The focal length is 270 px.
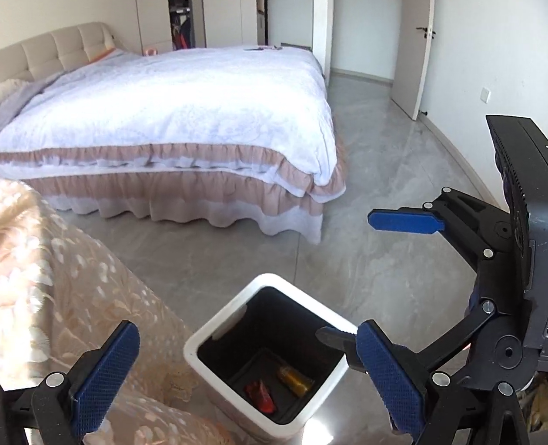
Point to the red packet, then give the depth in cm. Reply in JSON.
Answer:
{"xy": [260, 395], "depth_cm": 49.5}

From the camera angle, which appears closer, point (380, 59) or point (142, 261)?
point (142, 261)

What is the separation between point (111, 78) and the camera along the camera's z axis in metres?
1.038

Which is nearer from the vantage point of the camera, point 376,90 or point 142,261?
point 142,261

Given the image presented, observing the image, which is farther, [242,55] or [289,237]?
[242,55]

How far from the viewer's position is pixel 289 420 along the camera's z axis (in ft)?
0.900

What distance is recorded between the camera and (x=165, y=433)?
15.2cm

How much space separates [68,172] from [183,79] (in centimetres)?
57.9

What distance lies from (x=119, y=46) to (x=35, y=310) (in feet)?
10.121

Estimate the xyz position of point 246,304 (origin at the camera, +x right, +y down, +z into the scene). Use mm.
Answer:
(-43, 132, 416)

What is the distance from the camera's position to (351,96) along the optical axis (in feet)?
8.015

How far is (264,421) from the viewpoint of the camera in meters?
0.267

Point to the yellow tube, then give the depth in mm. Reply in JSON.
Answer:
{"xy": [295, 380], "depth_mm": 527}

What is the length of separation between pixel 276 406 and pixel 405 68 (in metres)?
2.859

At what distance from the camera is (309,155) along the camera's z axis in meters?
0.627

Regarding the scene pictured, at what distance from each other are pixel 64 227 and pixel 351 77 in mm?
4019

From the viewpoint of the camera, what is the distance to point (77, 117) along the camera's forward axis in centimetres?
68.5

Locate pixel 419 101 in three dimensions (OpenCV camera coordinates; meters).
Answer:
(1.326, -1.108, 1.985)

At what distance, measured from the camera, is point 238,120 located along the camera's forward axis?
637 millimetres

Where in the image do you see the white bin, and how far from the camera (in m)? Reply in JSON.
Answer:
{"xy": [201, 365], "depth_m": 0.321}
